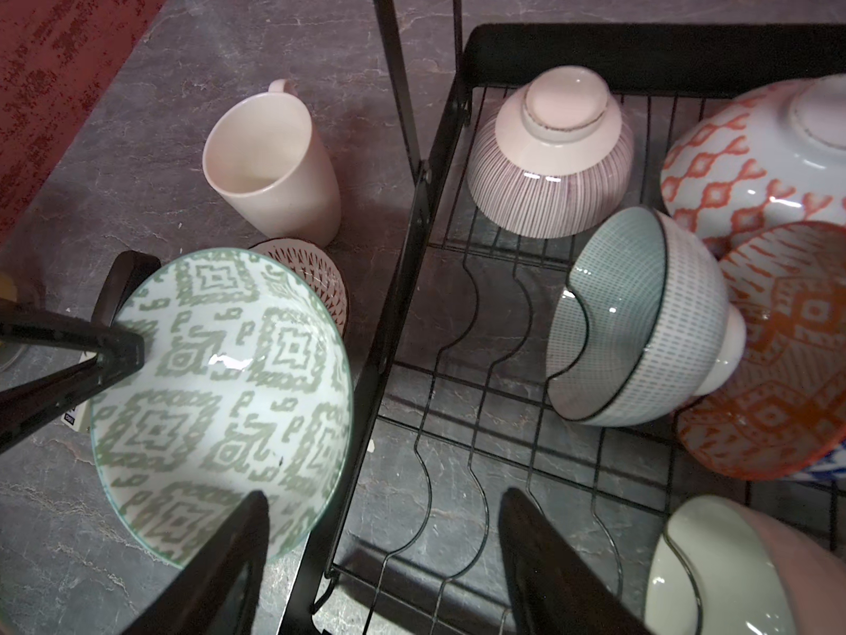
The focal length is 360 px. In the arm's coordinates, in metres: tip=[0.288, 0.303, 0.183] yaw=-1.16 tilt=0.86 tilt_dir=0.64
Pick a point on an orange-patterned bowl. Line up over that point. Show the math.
Orange-patterned bowl: at (774, 270)
Where the gripper would land: (440, 475)
Error right in the image ≈ 0.191 m
Error up in the image ≈ 0.098 m
Image right, in the arm's axes = (cos(yaw), sin(yaw)) = (cos(-1.16), sin(-1.16)) = (0.399, -0.917)
Image up, in the arm's axes = (-sin(yaw), cos(yaw)) = (0.917, 0.399)
Move = error right * image right + error up * image up = 0.191 * (0.399, -0.917) + 0.098 * (0.917, 0.399) = (0.166, -0.136) m
Target = tip + move = (0.288, 0.303) + (0.166, -0.136) = (0.454, 0.167) m
Distance to move = sqrt(0.166^2 + (-0.136)^2) = 0.215 m
Lined up before the move (within 0.02 m)? 0.215 >= 0.02, so no
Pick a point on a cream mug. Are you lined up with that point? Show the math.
Cream mug: at (266, 166)
Where the gripper would land: (440, 475)
Error right in the image ≈ -0.122 m
Error up in the image ≈ 0.224 m
Image right, in the arm's axes = (cos(yaw), sin(yaw)) = (cos(-1.16), sin(-1.16)) = (0.399, -0.917)
Image up, in the arm's axes = (-sin(yaw), cos(yaw)) = (0.917, 0.399)
Move = error right * image right + error up * image up = -0.122 * (0.399, -0.917) + 0.224 * (0.917, 0.399) = (0.157, 0.201) m
Target = tip + move = (0.288, 0.303) + (0.157, 0.201) = (0.445, 0.504) m
Distance to move = sqrt(0.157^2 + 0.201^2) = 0.255 m
Lined up (within 0.02 m)? 0.255 >= 0.02, so no
